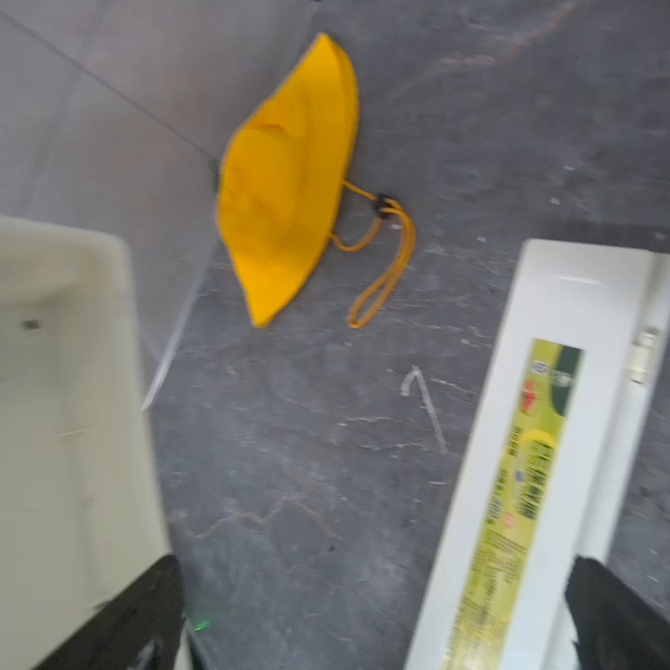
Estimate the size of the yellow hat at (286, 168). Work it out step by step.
Physical size ~ 29.8 cm
Edges: (248, 309), (323, 34)
Size in the image = sqrt((323 - 248)**2 + (309 - 34)**2) = 285 px
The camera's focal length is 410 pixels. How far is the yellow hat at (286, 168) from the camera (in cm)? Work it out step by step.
Depth = focal length * physical size / size in the image = 410 * 29.8 / 285 = 42.9 cm
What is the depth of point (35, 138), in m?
0.456
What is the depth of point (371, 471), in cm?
33.9
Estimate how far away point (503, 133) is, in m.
0.336
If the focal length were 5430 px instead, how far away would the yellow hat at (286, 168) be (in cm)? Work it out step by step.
Depth = focal length * physical size / size in the image = 5430 * 29.8 / 285 = 567.8 cm
